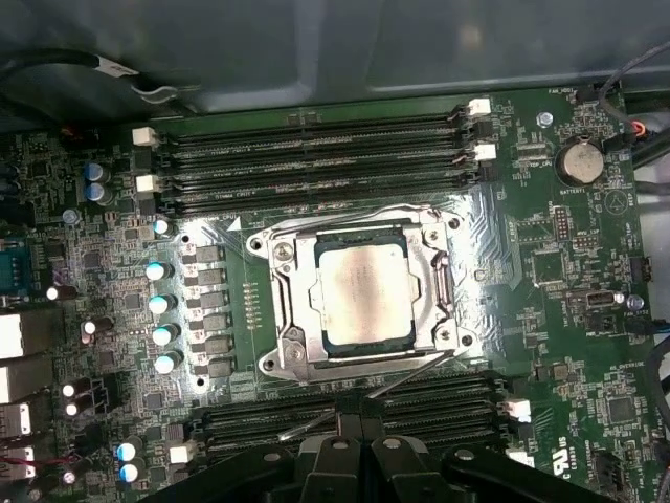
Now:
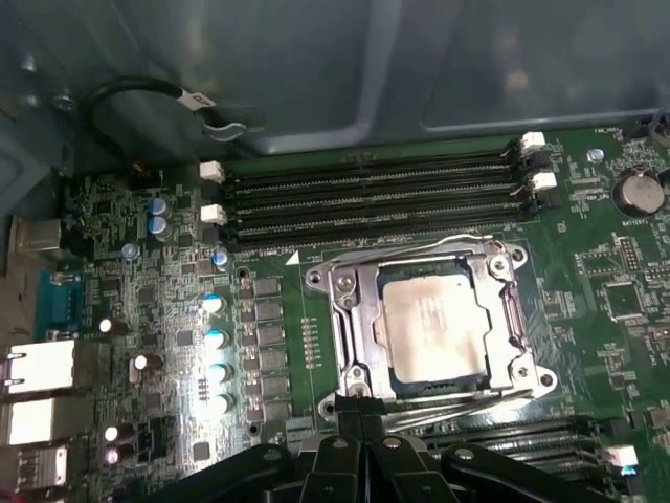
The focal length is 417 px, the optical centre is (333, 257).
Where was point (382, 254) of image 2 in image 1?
[321, 222]
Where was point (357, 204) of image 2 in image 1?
[298, 170]
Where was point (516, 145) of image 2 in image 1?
[462, 110]
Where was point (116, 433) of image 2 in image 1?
[73, 390]
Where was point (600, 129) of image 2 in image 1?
[554, 89]
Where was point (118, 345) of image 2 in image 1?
[69, 308]
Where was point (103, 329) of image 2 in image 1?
[50, 297]
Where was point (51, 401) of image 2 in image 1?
[6, 369]
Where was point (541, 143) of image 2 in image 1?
[486, 111]
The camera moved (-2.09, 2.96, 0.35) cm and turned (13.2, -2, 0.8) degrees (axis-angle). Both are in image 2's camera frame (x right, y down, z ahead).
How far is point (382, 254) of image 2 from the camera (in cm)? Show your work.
Match in image 1: (321, 222)
Lens distortion: small
Corrected for the turn = (321, 222) rotated by (-13.2, 2, -0.8) degrees = (336, 319)
Shift in y = 319 − 254 = 65 px
Pixels from centre = 319 − 257 = 62 px
Depth = (focal length × move down − pixels from centre × move ahead) ÷ shift = (417 × 2.96 − 62 × 0.35) ÷ 65 = (1234.32 − 21.7) ÷ 65 = 1212.62 ÷ 65 = 18.7 cm
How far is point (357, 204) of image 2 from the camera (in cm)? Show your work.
Match in image 1: (298, 170)
Lens distortion: small
Corrected for the turn = (298, 170) rotated by (-13.2, 2, -0.8) degrees = (313, 268)
Shift in y = 268 − 204 = 64 px
Pixels from centre = 268 − 257 = 11 px
Depth = (focal length × move down − pixels from centre × move ahead) ÷ shift = (417 × 2.96 − 11 × 0.35) ÷ 64 = (1234.32 − 3.85) ÷ 64 = 1230.47 ÷ 64 = 19.2 cm
